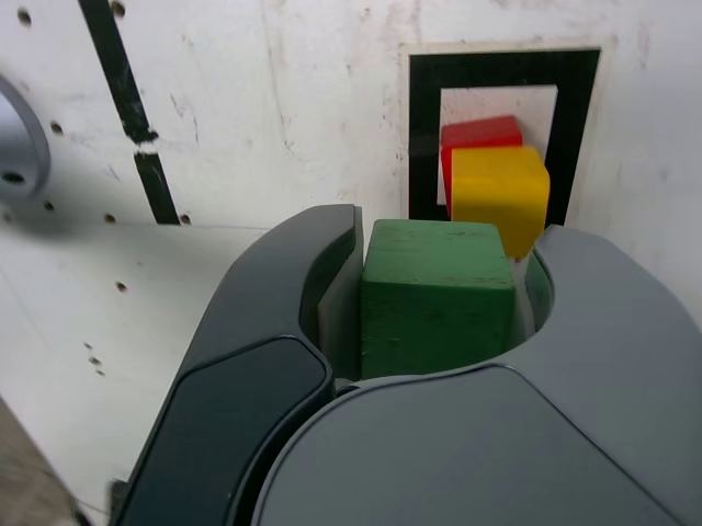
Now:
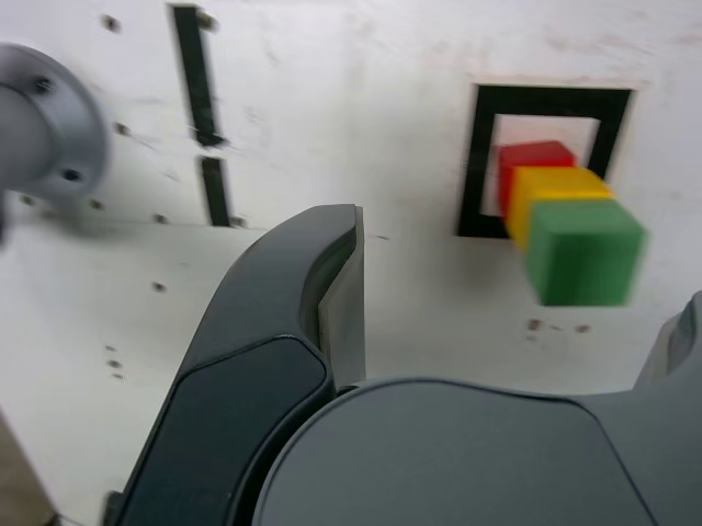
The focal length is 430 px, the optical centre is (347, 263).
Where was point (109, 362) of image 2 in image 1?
[90, 359]
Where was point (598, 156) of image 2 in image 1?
[563, 129]
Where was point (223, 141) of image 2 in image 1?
[156, 136]
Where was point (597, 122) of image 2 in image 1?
[556, 89]
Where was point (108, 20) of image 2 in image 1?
[21, 12]
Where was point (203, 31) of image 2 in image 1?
[113, 18]
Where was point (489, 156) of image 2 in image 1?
[439, 138]
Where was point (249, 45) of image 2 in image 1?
[162, 30]
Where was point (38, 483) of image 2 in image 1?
[51, 468]
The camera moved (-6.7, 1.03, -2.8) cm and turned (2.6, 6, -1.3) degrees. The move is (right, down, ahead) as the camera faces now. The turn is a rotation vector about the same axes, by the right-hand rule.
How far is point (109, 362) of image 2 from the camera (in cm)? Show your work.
Match in image 1: (90, 359)
Lens distortion: small
With the camera's turn undone = (90, 359) rotated by (-2.6, -6, 1.3) degrees = (18, 381)
Parallax in x = 18 - 109 = -91 px
Pixels from centre = 18 - 347 = -329 px
Depth = (focal length * move right - pixels from centre * move ahead) / parallax = (430 * (-6.7) - (-329) * (-2.8)) / (-91) = (-2881 - 921.2) / (-91) = -3802.2 / (-91) = 41.8 cm
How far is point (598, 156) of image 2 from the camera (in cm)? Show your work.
Match in image 1: (563, 129)
Lens distortion: small
With the camera's turn undone = (563, 129) rotated by (-2.6, -6, 1.3) degrees = (510, 160)
Parallax in x = 510 - 598 = -88 px
Pixels from centre = 510 - 347 = 163 px
Depth = (focal length * move right - pixels from centre * move ahead) / parallax = (430 * (-6.7) - 163 * (-2.8)) / (-88) = (-2881 - (-456.4)) / (-88) = -2424.6 / (-88) = 27.6 cm
